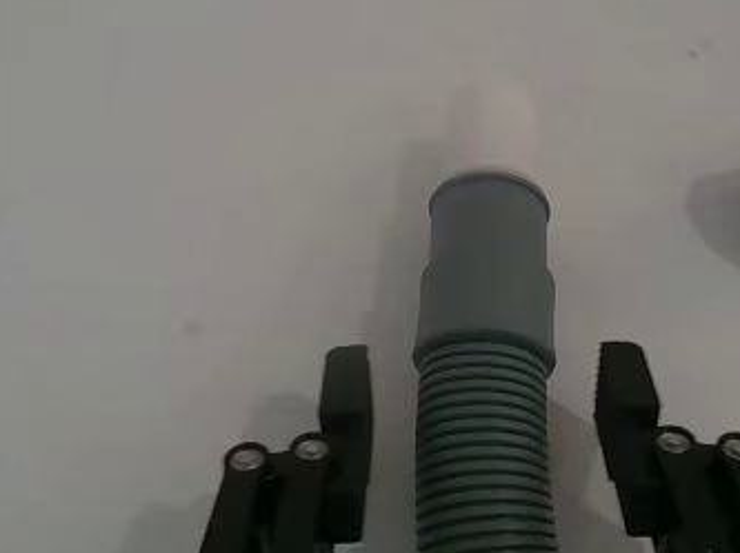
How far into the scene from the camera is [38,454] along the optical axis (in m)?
0.132

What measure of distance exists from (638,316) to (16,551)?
0.106 metres

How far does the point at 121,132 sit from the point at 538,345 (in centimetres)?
8.5

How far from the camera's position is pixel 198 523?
0.423ft

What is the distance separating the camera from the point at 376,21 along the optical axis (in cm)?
18.7

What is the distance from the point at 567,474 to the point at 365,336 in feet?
0.143

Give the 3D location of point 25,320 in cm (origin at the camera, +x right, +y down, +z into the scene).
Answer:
(-5.4, 0.7, 14.3)

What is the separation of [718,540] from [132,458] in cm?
8.5

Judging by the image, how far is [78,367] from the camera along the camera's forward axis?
14.0 centimetres

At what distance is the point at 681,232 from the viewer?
0.542 feet

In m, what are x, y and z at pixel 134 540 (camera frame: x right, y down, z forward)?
(-0.033, 0.037, 0.127)

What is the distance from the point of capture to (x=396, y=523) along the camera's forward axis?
0.493 ft

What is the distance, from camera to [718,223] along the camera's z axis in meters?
0.167

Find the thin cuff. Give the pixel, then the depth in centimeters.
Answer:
[485, 240], 15.2 centimeters

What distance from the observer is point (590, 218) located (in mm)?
165
